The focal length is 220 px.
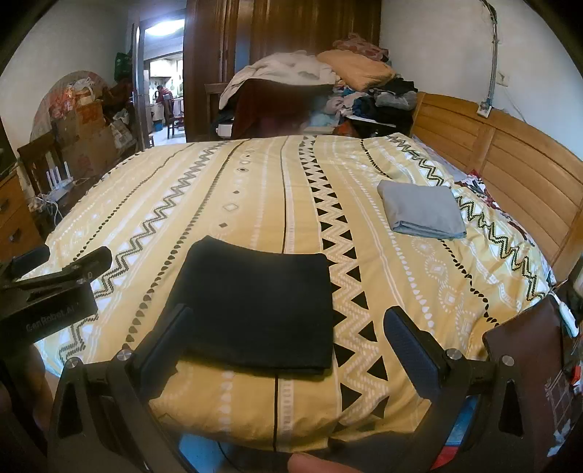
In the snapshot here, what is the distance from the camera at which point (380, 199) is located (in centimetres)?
74.5

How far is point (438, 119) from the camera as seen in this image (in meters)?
1.02

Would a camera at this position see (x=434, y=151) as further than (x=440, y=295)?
Yes

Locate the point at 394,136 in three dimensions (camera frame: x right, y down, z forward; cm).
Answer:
(60.7, -63.0, 113.3)

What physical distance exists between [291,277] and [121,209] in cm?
62.1

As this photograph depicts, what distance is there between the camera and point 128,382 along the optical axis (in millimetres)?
47

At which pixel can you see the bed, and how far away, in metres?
(255, 189), 0.727 metres

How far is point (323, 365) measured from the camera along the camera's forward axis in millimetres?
278

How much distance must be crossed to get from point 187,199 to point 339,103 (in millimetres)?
1345

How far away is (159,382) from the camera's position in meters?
0.06

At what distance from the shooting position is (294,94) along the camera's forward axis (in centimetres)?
136.1

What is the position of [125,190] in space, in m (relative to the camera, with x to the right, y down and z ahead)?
(-0.651, -0.204, 0.684)

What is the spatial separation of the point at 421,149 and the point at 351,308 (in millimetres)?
912

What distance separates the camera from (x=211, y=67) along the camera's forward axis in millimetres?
1492

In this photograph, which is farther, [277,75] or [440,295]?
[277,75]

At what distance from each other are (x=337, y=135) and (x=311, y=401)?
1590 mm

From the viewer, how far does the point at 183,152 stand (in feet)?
3.40

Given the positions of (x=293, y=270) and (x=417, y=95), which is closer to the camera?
(x=293, y=270)
